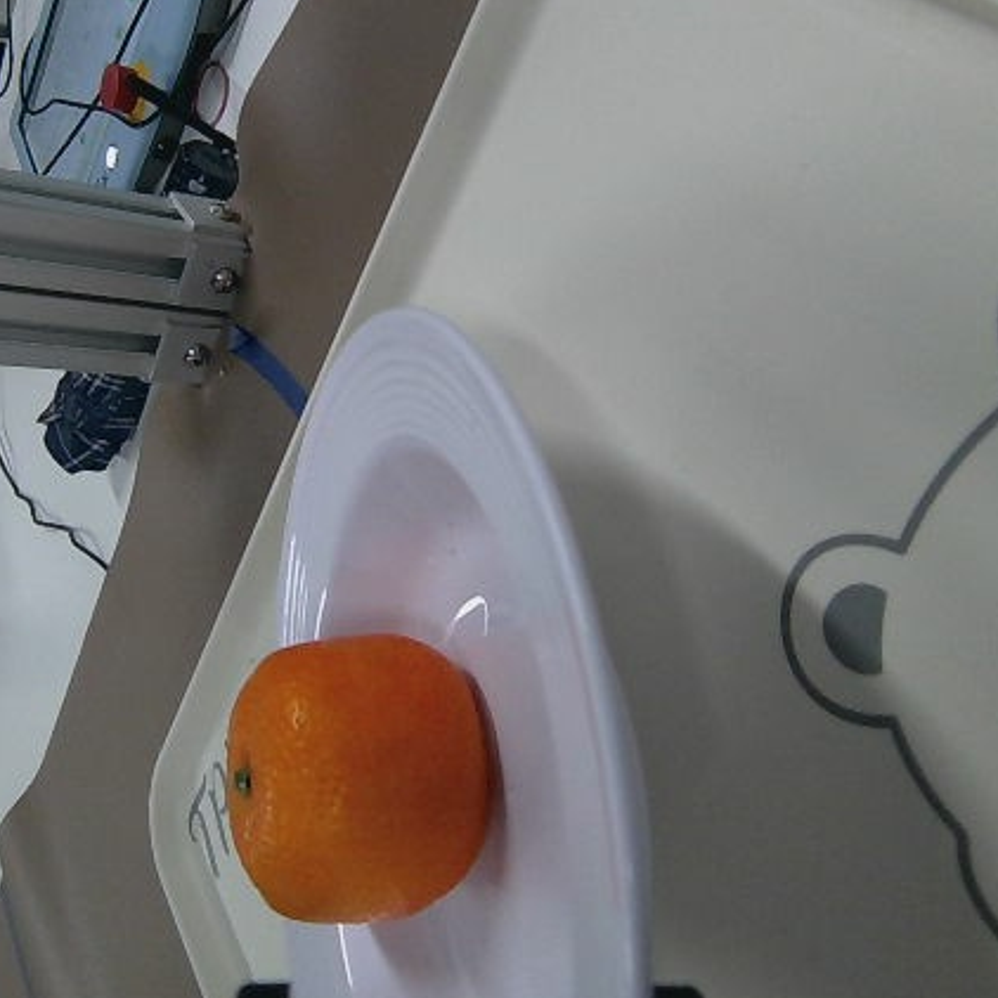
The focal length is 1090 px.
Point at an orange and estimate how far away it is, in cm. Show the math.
Location: (360, 776)
Edge pixels: (361, 634), (361, 923)
Span in pixels = 923 - 634 = 289 px
Actual span ≈ 5.7 cm
Distance from the camera = focal length * actual span / span in pixels = 1090 * 5.7 / 289 = 21.5 cm
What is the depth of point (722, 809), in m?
0.229
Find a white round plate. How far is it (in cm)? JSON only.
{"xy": [422, 495], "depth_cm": 24.7}
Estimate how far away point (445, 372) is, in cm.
22.5
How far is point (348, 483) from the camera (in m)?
0.273
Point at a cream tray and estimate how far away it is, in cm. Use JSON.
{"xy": [800, 232], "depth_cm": 22.0}
